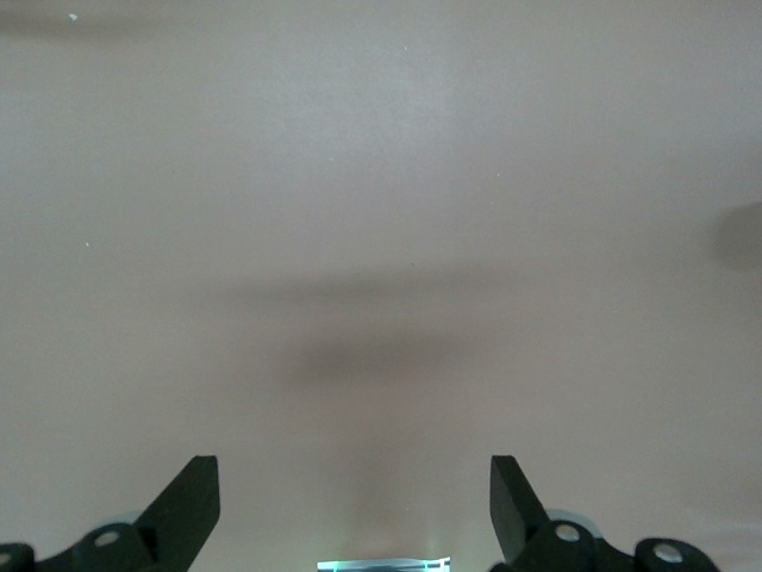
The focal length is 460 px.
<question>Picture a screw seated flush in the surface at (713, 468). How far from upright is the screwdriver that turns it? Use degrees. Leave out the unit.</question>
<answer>0</answer>
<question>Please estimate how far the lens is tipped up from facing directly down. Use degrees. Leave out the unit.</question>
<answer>15</answer>
